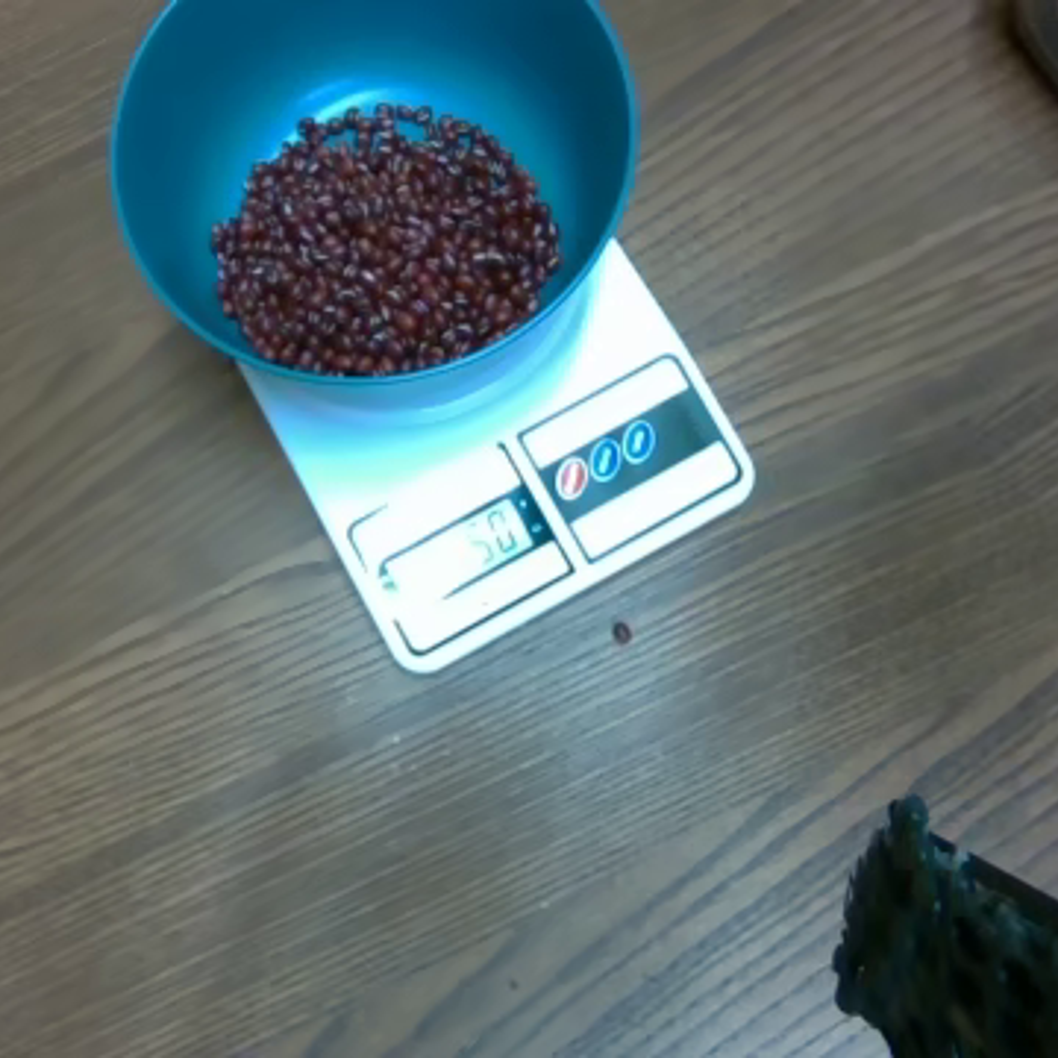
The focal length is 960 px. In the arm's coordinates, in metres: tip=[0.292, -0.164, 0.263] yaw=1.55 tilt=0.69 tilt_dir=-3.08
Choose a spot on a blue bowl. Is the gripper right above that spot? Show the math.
Blue bowl: pixel (251, 63)
Going straight down, the gripper lands at: (458, 786)
Gap right in the image ≈ -0.075 m
Gap up in the image ≈ 0.257 m
Image right, in the arm's axes = (cos(yaw), sin(yaw)) = (cos(1.55), sin(1.55)) = (0.021, 1.000)
Image up, in the arm's axes = (-sin(yaw), cos(yaw)) = (-1.000, 0.021)
Move = gap right × image right + gap up × image up = -0.075 × (0.021, 1.000) + 0.257 × (-1.000, 0.021) = (-0.259, -0.070) m
Goal = tip + move = (0.292, -0.164) + (-0.259, -0.070) = (0.033, -0.234) m
Length of the move = √((-0.259)² + (-0.070)²) = 0.268 m
Lined up (within 0.02 m)? 0.268 ≥ 0.02, so no
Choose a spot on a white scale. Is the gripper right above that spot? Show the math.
White scale: pixel (506, 474)
Going straight down, the gripper lands at: (458, 786)
Gap right in the image ≈ 0.018 m
Gap up in the image ≈ 0.113 m
Image right, in the arm's axes = (cos(yaw), sin(yaw)) = (cos(1.55), sin(1.55)) = (0.021, 1.000)
Image up, in the arm's axes = (-sin(yaw), cos(yaw)) = (-1.000, 0.021)
Move = gap right × image right + gap up × image up = 0.018 × (0.021, 1.000) + 0.113 × (-1.000, 0.021) = (-0.113, 0.020) m
Goal = tip + move = (0.292, -0.164) + (-0.113, 0.020) = (0.179, -0.144) m
Length of the move = √((-0.113)² + 0.020²) = 0.115 m
Lined up (within 0.02 m)? 0.115 ≥ 0.02, so no
